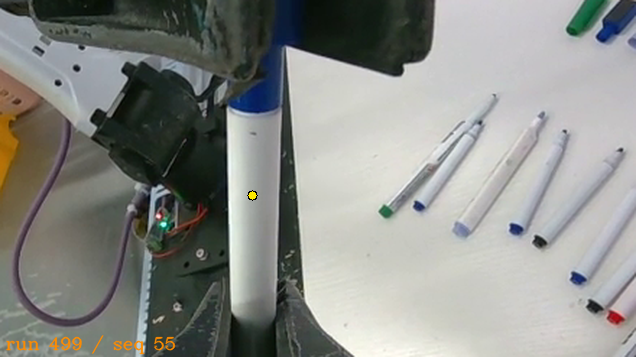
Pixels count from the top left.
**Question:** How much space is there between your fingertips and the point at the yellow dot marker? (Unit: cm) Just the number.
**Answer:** 5.4

